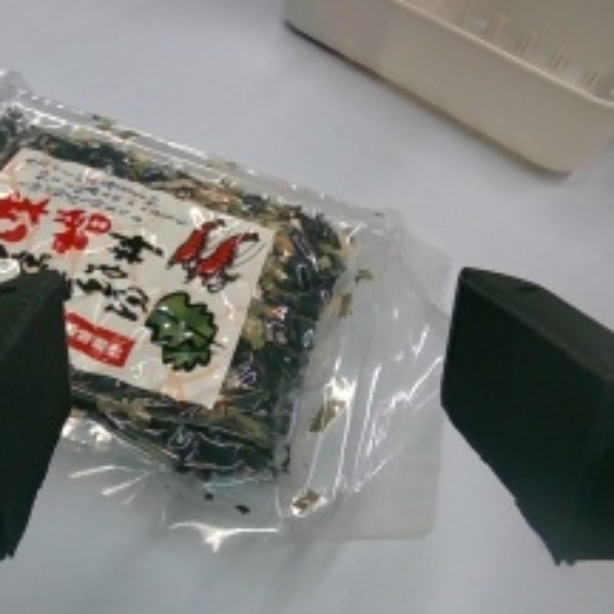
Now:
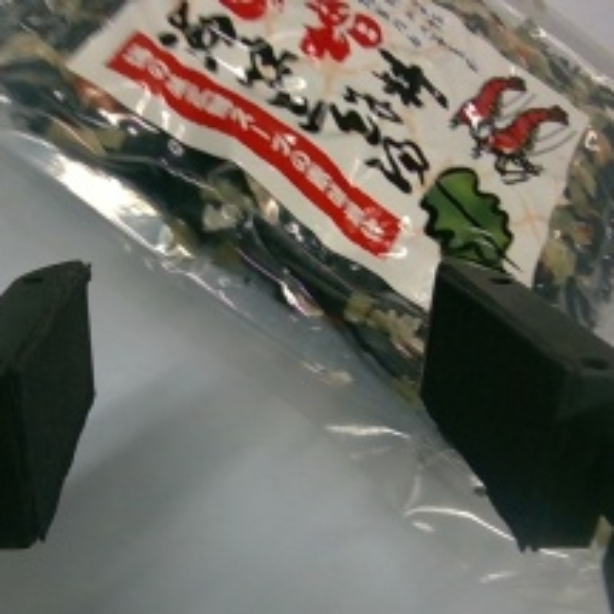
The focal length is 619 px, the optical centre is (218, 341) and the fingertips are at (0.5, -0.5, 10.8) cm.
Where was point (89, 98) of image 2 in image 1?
out of view
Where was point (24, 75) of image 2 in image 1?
out of view
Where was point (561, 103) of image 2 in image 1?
[253, 227]
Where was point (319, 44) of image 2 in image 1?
[66, 242]
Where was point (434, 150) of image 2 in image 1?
[153, 287]
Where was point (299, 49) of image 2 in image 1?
[52, 250]
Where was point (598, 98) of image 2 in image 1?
[285, 214]
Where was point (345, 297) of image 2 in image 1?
[93, 399]
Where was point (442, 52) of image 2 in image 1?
[157, 220]
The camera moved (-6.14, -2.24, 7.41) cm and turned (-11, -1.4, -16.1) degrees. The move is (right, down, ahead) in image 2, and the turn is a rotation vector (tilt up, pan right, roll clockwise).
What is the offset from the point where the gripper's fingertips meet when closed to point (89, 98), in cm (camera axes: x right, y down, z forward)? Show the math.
In image 1: out of view, so can't triangulate
Estimated depth ~ 13.6 cm
Right of the camera = (x - centre x) * depth / focal length = (89 - 218) * 13.6 / 619 = -2.8 cm
Down from the camera = (y - centre y) * depth / focal length = (98 - 341) * 13.6 / 619 = -5.3 cm
From the fingertips = (right, down, depth) - fingertips = (-2.8, -5.3, 13.6) - (0.5, -0.5, 10.8) = (-3.3, -4.8, 2.8) cm
Is that point where the fingertips would close? no
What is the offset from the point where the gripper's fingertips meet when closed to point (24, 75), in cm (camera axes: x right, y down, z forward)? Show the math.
In image 1: out of view, so can't triangulate
Estimated depth ~ 13.4 cm
Right of the camera = (x - centre x) * depth / focal length = (24 - 218) * 13.4 / 619 = -4.2 cm
Down from the camera = (y - centre y) * depth / focal length = (75 - 341) * 13.4 / 619 = -5.8 cm
From the fingertips = (right, down, depth) - fingertips = (-4.2, -5.8, 13.4) - (0.5, -0.5, 10.8) = (-4.7, -5.3, 2.6) cm
Is that point where the fingertips would close? no
